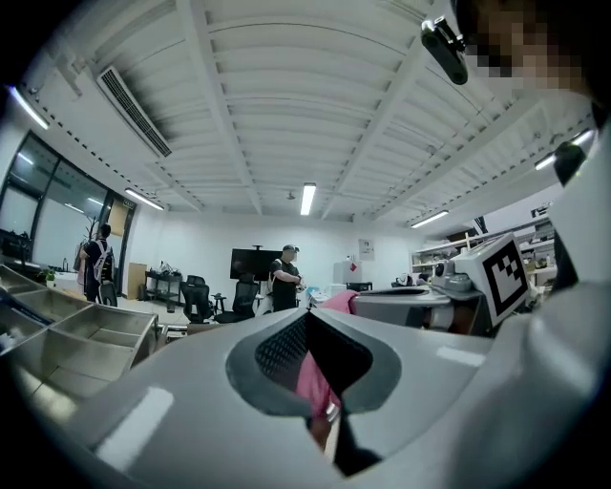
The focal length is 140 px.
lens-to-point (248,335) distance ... 6.2cm.
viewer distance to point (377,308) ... 15.2cm.
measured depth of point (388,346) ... 5.2cm.
